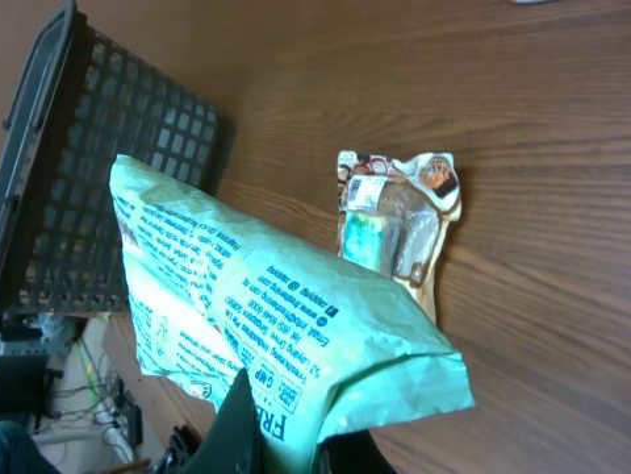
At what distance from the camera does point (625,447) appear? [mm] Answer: Around 276 millimeters.
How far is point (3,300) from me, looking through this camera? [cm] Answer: Around 49.8 centimeters.
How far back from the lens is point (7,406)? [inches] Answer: Around 117.0 inches.
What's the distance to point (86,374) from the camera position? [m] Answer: Around 2.978 meters.
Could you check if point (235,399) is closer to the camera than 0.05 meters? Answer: Nope.
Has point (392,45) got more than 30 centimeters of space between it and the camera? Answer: Yep.
